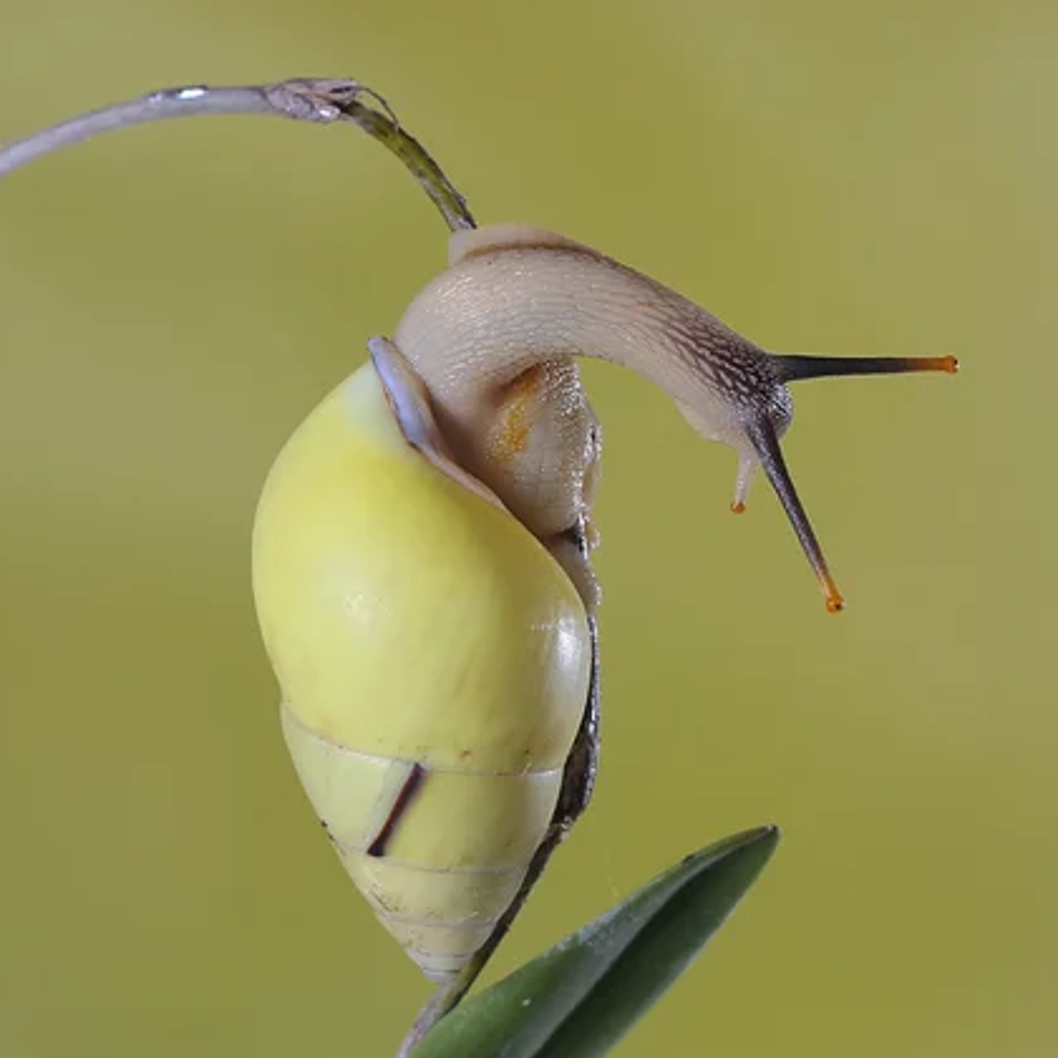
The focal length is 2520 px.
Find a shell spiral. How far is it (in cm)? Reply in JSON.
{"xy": [414, 671], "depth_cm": 15.6}
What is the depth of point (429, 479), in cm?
15.9
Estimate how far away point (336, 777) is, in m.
0.160
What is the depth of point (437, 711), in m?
0.156
